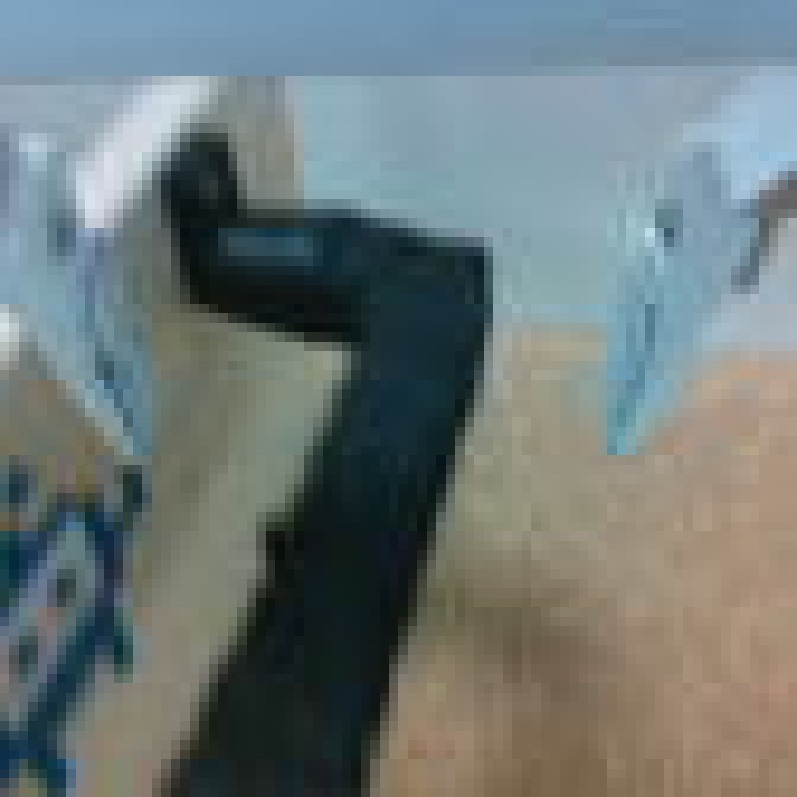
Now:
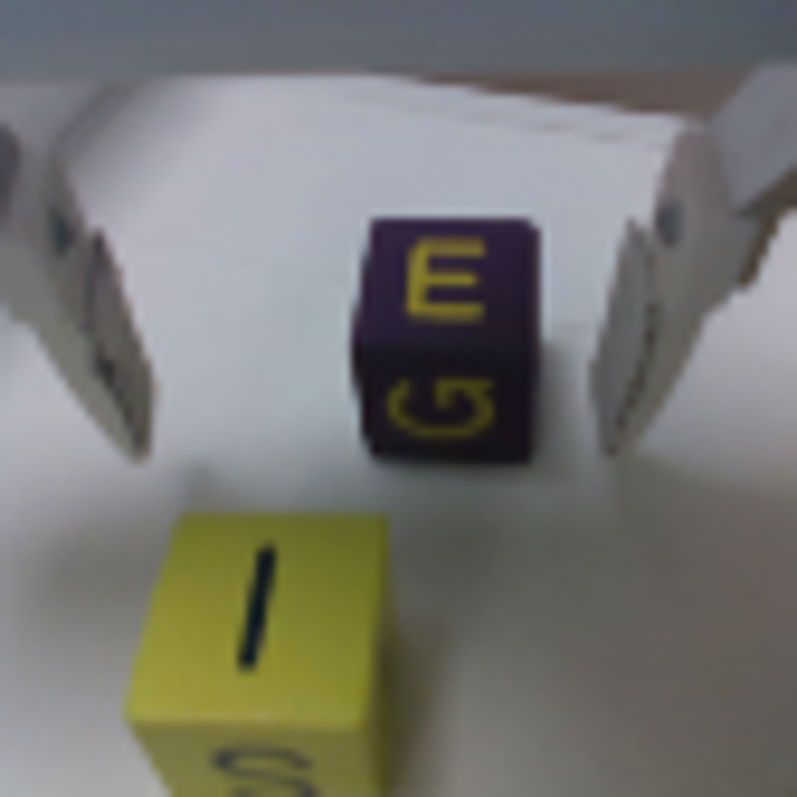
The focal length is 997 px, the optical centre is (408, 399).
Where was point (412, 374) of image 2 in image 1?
out of view
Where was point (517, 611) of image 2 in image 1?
out of view
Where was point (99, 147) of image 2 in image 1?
out of view
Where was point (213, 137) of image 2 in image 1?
out of view
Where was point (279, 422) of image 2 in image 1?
out of view
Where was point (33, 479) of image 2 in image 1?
out of view
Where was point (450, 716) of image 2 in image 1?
out of view
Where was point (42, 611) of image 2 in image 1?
out of view
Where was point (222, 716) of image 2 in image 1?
out of view
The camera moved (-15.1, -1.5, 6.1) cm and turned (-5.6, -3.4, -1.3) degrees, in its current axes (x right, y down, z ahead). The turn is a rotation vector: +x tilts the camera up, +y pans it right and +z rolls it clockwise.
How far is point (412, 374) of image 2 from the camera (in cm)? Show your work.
In image 1: out of view, so can't triangulate
Depth ≈ 18.0 cm
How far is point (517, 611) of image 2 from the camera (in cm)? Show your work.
In image 1: out of view, so can't triangulate
Depth ≈ 17.8 cm
